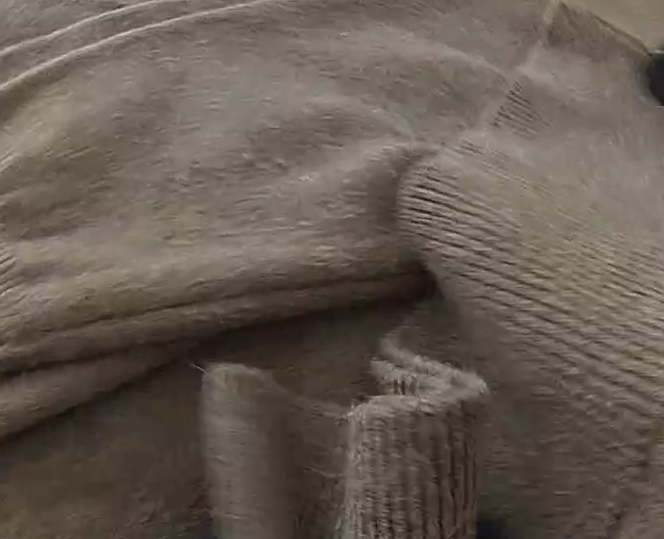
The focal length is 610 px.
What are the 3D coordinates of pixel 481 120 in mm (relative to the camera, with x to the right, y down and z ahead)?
(42, -44, 167)

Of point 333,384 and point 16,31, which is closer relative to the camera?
point 333,384

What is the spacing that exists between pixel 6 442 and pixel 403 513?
0.082m

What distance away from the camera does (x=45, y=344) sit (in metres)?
0.114

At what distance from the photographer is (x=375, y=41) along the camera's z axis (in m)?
0.187

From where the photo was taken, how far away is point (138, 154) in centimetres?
14.7

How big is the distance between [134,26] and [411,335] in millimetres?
134

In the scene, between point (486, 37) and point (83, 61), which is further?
point (486, 37)

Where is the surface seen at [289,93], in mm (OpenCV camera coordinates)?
(-12, -50, 165)

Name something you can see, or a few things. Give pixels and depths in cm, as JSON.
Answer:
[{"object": "brown knit sweater", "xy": [116, 195], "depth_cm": 13.9}, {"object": "ribbed hem", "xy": [399, 490], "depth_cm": 8.2}]

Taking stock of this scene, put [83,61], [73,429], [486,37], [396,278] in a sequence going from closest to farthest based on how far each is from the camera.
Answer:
[73,429], [396,278], [83,61], [486,37]

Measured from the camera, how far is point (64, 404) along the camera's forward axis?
11.2cm

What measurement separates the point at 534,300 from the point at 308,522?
0.192 feet

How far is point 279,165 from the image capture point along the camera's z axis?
0.487ft

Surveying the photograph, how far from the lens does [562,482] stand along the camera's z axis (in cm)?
9.7

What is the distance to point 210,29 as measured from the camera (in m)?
0.180

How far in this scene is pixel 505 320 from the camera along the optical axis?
110 mm

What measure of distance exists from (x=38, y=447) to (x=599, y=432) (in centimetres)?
10.7
